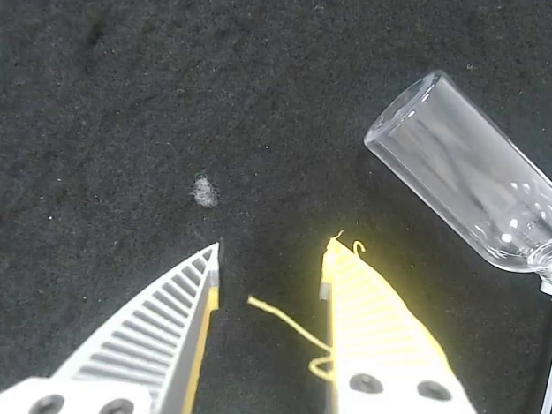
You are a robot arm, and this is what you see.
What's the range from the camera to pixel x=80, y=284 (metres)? about 0.156m
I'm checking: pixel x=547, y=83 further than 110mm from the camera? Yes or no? yes
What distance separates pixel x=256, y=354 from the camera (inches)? about 6.7in
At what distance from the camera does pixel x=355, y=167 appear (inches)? about 7.3in
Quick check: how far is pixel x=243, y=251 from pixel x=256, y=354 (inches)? about 1.7in
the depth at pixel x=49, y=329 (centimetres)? about 15.3cm
